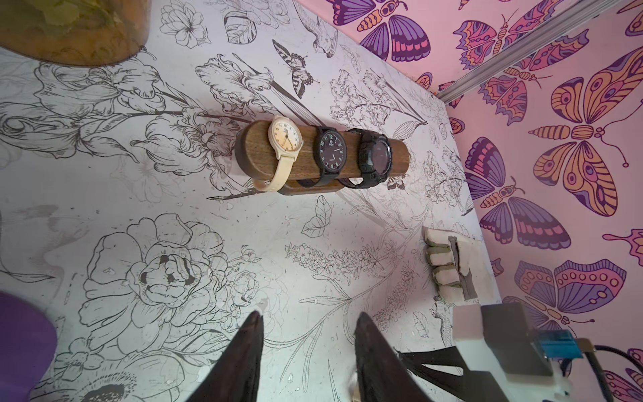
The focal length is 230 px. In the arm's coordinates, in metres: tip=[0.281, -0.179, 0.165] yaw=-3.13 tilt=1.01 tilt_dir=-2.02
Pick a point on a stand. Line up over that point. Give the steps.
Stand: at (259, 150)
Spot straight below the gripper: (216, 310)
Gap right in the picture ≈ -0.004 m
Gap up in the picture ≈ 0.117 m
Picture right, in the arm's axes = (cos(yaw), sin(yaw)) = (cos(-3.13), sin(-3.13)) = (-1.000, -0.012)
Picture up, in the arm's axes = (-sin(yaw), cos(yaw)) = (0.012, -1.000)
Move = gap right · picture right + gap up · picture up = -0.004 · (-1.000, -0.012) + 0.117 · (0.012, -1.000) = (0.005, -0.117) m
New position = tip + move = (0.281, -0.179) + (0.005, -0.117) = (0.286, -0.296) m
Length of the move = √(0.005² + (-0.117)²) = 0.117 m
Lined up already (within 0.02 m)? 0.117 ≥ 0.02, so no
